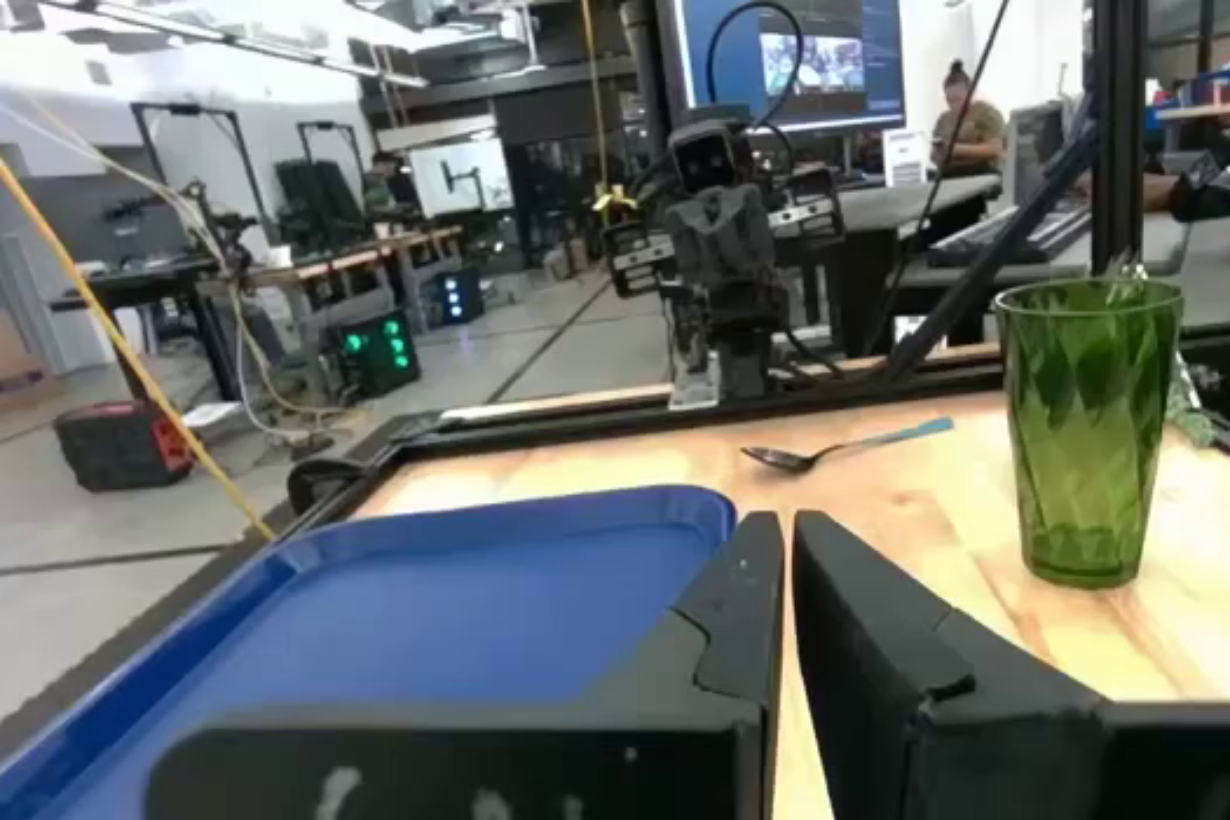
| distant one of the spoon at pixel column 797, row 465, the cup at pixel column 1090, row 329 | spoon |
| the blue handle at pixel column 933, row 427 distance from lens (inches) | 27 |
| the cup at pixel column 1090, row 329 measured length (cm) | 17 |
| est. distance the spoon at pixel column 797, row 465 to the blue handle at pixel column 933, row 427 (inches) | 6 |
